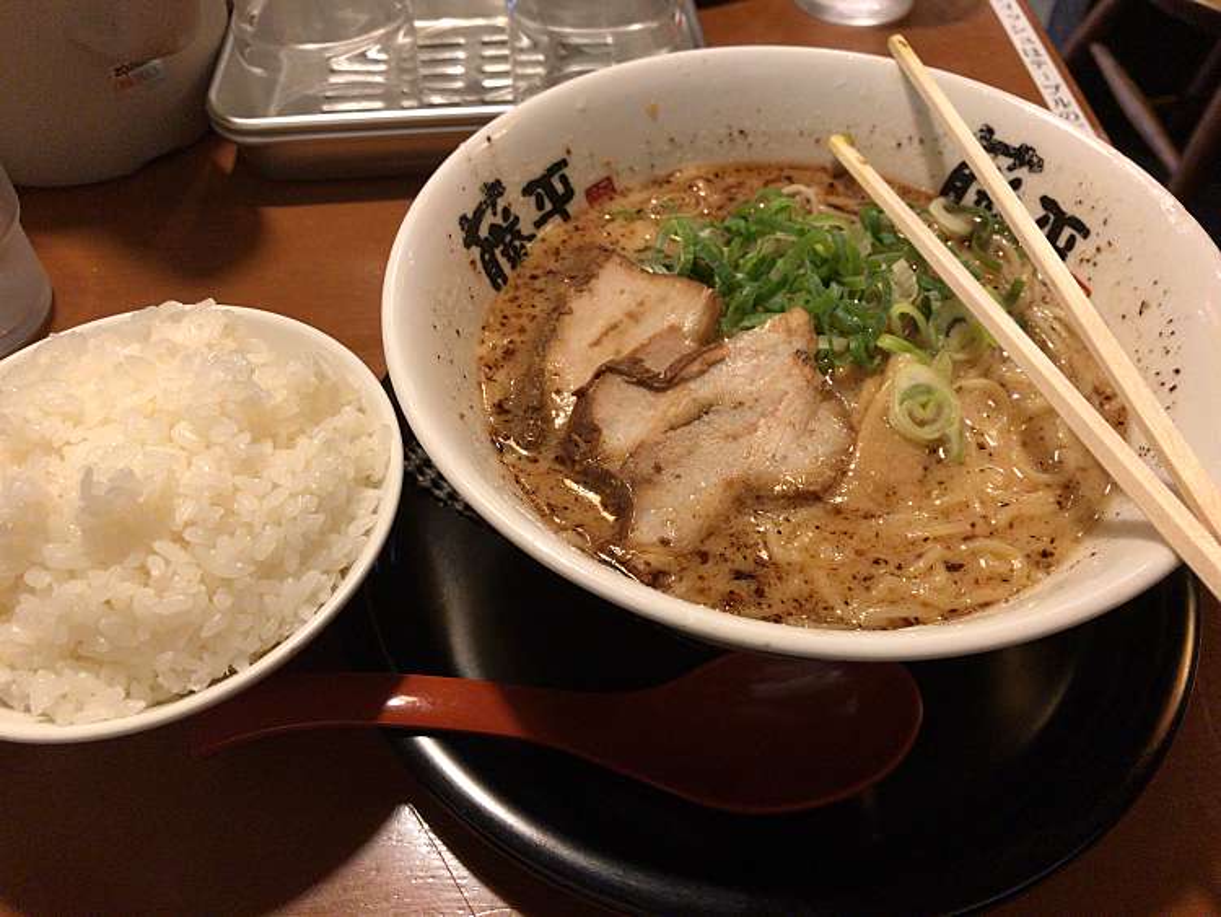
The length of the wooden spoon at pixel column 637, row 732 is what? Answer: 18.5 centimeters.
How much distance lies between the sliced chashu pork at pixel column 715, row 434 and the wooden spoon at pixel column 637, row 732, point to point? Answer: It comes to 8.4 centimeters.
